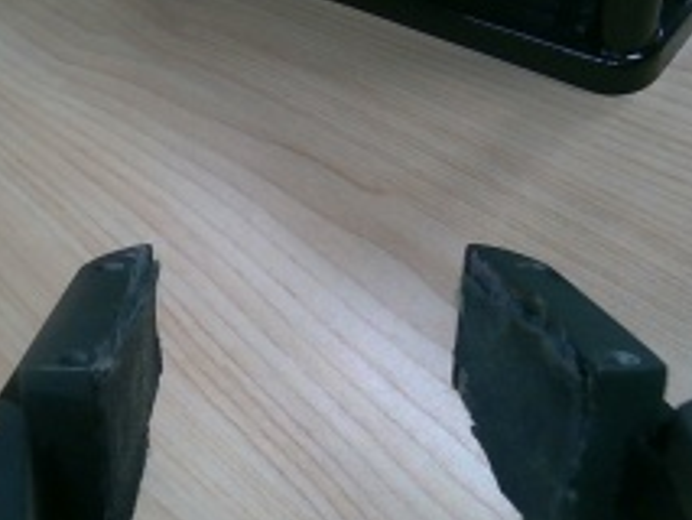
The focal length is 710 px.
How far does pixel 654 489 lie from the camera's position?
0.243 feet

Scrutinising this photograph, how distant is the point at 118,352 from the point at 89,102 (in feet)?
0.758

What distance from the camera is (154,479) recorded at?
19.1 cm

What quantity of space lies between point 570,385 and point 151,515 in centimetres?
14.5

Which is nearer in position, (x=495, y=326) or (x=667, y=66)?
(x=495, y=326)

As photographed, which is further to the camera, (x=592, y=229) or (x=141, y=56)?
(x=141, y=56)

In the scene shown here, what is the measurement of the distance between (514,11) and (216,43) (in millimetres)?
114

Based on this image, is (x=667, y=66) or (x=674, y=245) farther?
(x=667, y=66)

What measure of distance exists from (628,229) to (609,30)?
5.8 centimetres

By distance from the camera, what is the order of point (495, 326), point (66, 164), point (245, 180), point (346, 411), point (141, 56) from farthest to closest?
point (141, 56), point (66, 164), point (245, 180), point (346, 411), point (495, 326)

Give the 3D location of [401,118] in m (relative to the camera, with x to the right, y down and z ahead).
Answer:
(0.017, -0.047, 0.240)

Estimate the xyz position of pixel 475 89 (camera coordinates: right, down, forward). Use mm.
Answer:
(42, -56, 240)

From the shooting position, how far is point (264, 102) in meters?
0.256

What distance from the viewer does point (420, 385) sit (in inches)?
7.54

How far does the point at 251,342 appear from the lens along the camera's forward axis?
0.680ft

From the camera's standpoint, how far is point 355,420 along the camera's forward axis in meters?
0.189

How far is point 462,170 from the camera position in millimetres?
224

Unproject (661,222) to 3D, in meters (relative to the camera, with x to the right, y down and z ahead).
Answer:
(0.084, -0.010, 0.203)

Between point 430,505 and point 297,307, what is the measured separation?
0.221 feet

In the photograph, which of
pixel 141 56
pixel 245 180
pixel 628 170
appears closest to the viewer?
pixel 628 170

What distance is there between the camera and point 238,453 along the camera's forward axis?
7.51 inches

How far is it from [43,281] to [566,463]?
20.4cm

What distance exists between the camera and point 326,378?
7.77 inches
